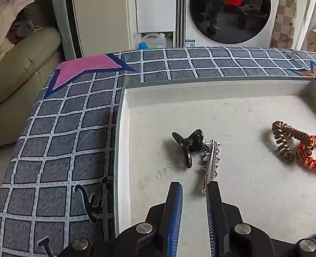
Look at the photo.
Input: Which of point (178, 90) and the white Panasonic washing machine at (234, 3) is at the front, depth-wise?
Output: point (178, 90)
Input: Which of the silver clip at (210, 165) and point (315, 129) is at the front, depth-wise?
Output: silver clip at (210, 165)
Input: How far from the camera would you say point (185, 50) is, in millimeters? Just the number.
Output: 397
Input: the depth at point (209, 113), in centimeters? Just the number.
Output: 26.1
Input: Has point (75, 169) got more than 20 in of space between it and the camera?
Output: no
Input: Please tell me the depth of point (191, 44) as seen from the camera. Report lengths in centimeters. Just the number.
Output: 123.8
